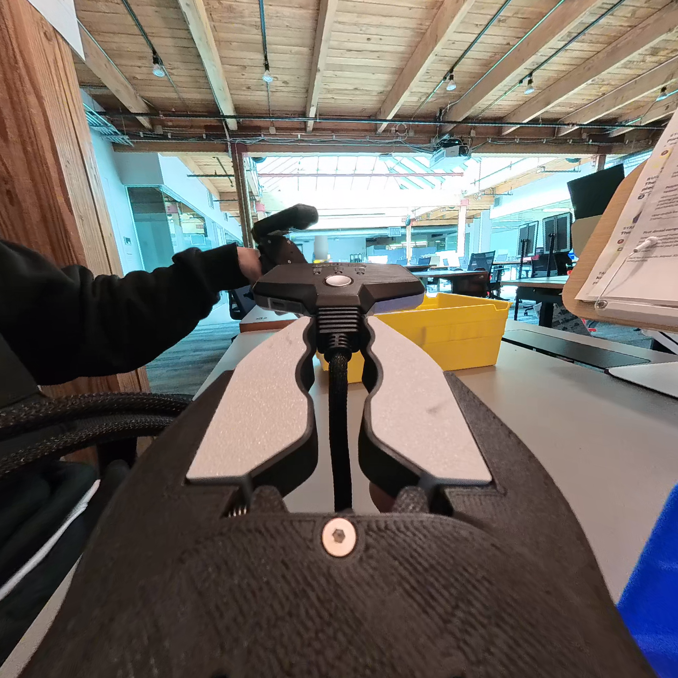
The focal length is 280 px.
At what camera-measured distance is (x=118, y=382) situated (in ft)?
2.505

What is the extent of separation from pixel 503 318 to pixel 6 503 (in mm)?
569

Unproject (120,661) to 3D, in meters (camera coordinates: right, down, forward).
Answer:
(-0.029, 0.043, 0.038)

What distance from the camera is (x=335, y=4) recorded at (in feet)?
8.389

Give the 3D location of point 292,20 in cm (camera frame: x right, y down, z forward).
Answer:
(-48.4, -334.6, 299.0)

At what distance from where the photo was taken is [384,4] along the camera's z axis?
9.414 feet

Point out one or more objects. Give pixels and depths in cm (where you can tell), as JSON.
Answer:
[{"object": "black hdmi switch", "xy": [337, 284], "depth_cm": 15.6}, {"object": "braided cable", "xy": [73, 414]}, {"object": "bin", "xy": [458, 330], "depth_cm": 42.3}, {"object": "grey table", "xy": [550, 440], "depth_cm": 26.7}]

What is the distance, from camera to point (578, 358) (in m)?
0.470

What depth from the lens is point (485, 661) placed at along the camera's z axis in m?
0.038

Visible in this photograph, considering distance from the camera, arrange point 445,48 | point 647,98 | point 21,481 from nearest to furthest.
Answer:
point 21,481, point 445,48, point 647,98

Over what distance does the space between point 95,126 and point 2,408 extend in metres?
5.439

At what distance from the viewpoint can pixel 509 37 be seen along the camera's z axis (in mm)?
3408

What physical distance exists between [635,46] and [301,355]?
6.002 meters

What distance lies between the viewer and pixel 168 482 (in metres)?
0.062

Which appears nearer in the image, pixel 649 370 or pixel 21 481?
pixel 21 481

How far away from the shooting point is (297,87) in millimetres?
4004

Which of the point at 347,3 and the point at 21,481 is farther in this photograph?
the point at 347,3

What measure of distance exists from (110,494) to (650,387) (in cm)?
63.5
